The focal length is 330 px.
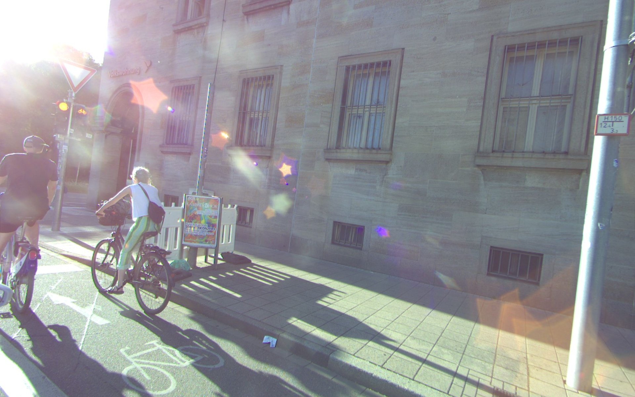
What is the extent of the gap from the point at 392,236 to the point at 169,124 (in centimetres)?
868

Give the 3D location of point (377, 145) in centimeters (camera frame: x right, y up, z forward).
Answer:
(137, 139, 765)

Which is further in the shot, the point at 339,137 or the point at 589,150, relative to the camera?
the point at 339,137

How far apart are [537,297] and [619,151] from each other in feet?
11.1

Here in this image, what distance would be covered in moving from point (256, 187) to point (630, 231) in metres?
7.74

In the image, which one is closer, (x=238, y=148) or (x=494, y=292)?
(x=494, y=292)

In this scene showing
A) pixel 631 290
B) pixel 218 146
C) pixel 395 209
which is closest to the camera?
pixel 631 290

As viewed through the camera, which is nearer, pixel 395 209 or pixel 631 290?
pixel 631 290

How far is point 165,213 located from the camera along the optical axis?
402 centimetres

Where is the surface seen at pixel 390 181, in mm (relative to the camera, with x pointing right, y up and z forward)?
(1568, 549, 7116)

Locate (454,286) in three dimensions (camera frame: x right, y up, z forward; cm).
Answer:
(262, -147, 632)

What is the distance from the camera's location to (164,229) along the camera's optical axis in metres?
4.07

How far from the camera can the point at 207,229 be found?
5782 millimetres

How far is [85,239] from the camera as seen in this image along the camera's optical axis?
7791mm

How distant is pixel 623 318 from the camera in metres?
5.04

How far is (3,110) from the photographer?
31.6 metres

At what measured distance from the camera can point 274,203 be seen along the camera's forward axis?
8724 mm

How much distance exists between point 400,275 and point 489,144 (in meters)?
3.01

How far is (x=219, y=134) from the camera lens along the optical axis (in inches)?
394

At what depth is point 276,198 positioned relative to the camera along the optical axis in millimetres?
8693

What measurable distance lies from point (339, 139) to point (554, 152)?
169 inches

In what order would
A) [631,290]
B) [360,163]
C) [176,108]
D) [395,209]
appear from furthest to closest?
[176,108], [360,163], [395,209], [631,290]

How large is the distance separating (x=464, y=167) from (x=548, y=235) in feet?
5.91
